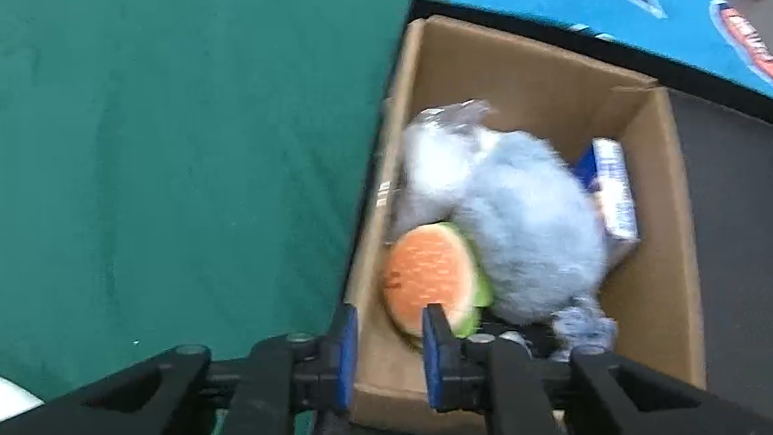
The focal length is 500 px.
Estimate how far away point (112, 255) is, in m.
0.287
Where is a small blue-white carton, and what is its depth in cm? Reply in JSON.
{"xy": [616, 192], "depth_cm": 26.5}
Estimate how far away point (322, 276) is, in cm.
29.6
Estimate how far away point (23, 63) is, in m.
0.363
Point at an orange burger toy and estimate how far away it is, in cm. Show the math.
Pixel: (431, 273)
Edge pixels: (382, 296), (480, 271)
Size in pixels = √((480 − 382)² + (296 − 271)²) = 101 px
True size ≈ 5.0 cm
Depth = focal length × true size ÷ size in pixels = 500 × 5.0 ÷ 101 = 24.8 cm
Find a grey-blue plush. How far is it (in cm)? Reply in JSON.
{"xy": [532, 233], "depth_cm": 22.7}
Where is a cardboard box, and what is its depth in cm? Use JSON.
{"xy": [677, 219], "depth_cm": 23.1}
